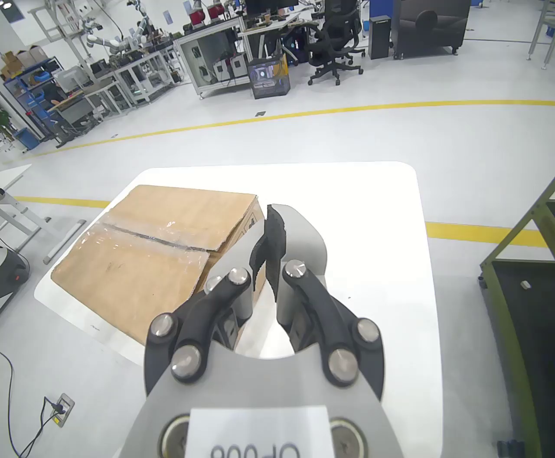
1. In this picture, how far from the camera is the point at (142, 247)? Round it.
The z-distance from the camera to the point at (142, 247) is 0.32 m.
2. In this picture, how far from the camera is the point at (219, 70)? Round it.
The z-distance from the camera to the point at (219, 70) is 3.04 m.
3. In this picture, how far from the camera is the point at (141, 69)? Round it.
The z-distance from the camera to the point at (141, 69) is 3.99 m.
